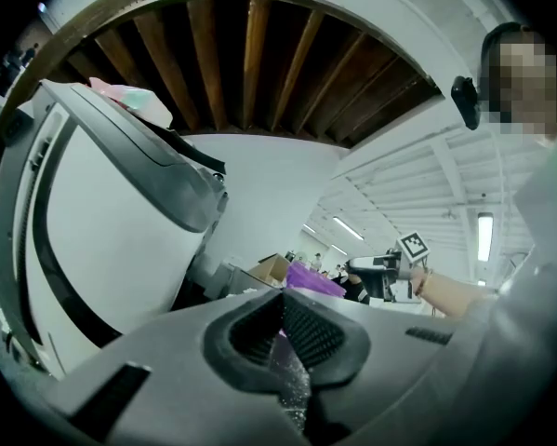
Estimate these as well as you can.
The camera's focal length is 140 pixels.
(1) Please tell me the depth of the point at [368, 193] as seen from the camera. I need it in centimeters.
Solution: about 233.9 cm
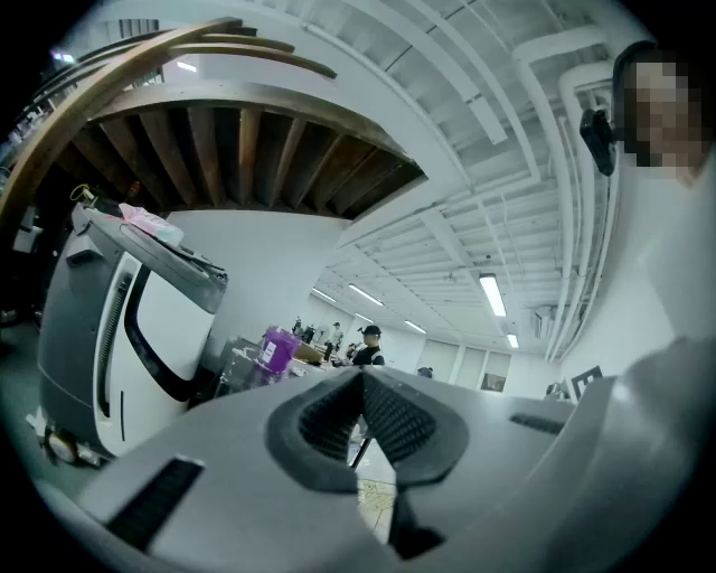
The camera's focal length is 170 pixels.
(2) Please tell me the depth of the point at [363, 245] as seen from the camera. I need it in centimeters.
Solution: about 287.2 cm
